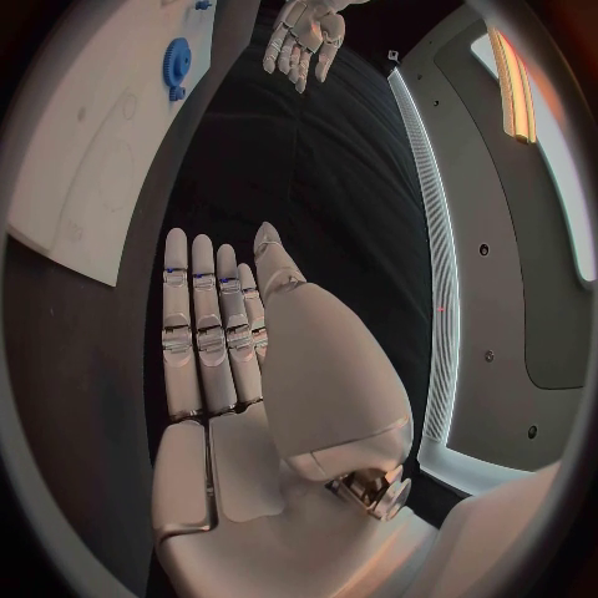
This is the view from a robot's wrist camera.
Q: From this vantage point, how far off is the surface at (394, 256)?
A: About 0.902 meters
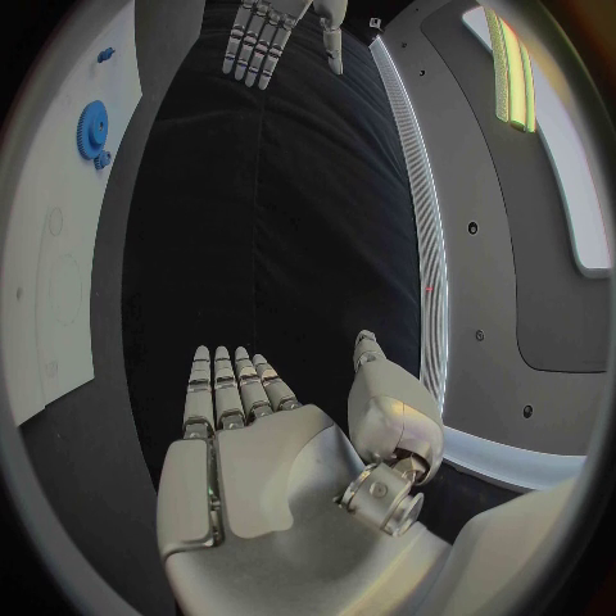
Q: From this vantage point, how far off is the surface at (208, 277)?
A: About 0.522 meters
